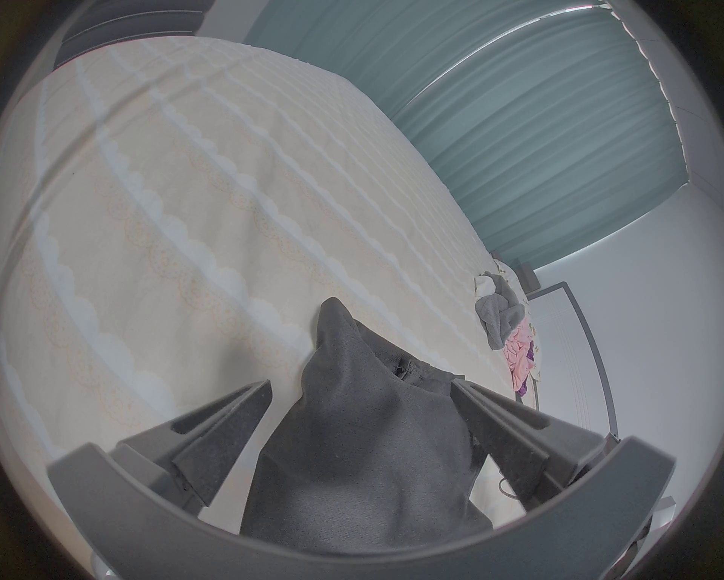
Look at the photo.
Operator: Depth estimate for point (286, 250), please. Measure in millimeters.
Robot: 152 millimeters
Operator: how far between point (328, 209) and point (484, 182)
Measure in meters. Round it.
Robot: 1.53 meters
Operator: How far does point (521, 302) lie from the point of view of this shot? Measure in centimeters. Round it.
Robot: 91 centimeters
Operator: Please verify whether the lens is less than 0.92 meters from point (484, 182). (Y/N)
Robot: N
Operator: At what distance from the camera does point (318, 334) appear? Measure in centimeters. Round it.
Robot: 14 centimeters
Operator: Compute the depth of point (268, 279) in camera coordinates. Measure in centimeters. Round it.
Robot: 13 centimeters
